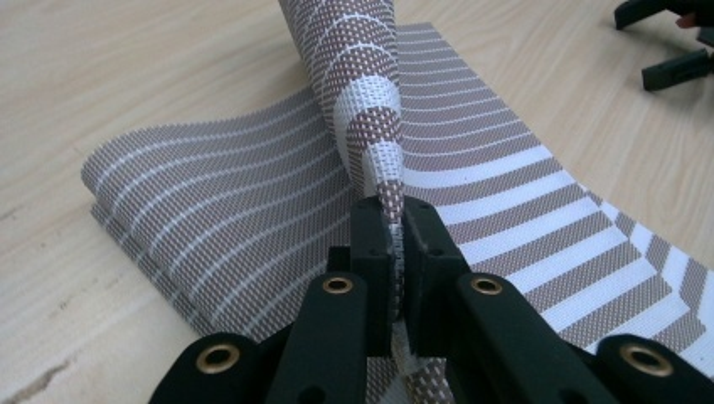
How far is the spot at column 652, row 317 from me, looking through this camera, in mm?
191

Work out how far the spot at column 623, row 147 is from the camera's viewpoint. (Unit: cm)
27.4

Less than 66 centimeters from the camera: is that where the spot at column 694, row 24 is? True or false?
True.

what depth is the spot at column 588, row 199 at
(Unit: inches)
9.1

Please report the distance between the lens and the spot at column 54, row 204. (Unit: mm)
181

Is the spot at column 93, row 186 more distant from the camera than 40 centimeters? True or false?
False.

